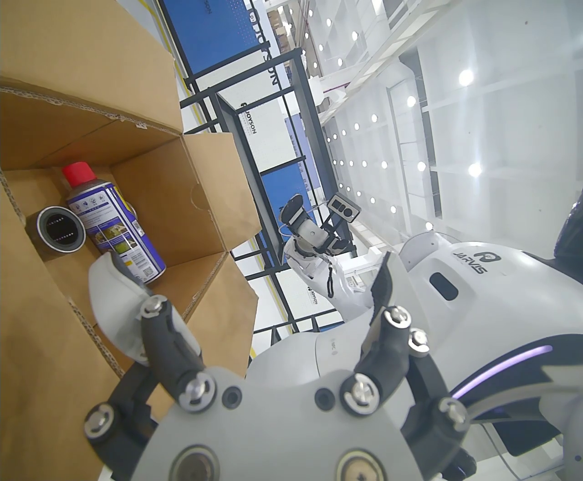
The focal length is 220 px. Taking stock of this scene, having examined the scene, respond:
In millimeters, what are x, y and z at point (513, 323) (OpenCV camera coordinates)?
(294, 99, 249)

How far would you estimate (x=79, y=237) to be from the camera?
23.3cm

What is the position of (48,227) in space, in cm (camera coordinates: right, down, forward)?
(-23.9, -1.7, 21.0)

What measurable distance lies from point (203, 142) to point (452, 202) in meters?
6.017

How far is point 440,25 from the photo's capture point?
366.5 centimetres

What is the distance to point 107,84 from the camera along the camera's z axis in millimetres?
200

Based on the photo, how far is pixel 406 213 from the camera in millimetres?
5774

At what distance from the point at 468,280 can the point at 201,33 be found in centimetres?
351.4

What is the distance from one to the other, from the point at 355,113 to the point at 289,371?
721.9cm

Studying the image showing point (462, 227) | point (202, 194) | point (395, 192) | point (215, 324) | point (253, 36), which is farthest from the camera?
point (395, 192)

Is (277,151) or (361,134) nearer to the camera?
(277,151)

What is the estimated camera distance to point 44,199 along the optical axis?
26.1 centimetres

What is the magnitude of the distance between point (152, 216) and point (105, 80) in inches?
10.12

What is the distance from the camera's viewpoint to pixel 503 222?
400.1 cm

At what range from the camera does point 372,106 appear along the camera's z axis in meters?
5.539

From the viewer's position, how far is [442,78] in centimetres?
406.1

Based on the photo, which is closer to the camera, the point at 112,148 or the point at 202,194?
the point at 112,148

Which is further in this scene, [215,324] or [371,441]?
[215,324]

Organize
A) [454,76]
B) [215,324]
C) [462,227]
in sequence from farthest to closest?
[462,227], [454,76], [215,324]

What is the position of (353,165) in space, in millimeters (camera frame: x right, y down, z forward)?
(2348, -2480, 6786)

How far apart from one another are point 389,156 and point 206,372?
6.769m

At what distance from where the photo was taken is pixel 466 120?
13.116ft
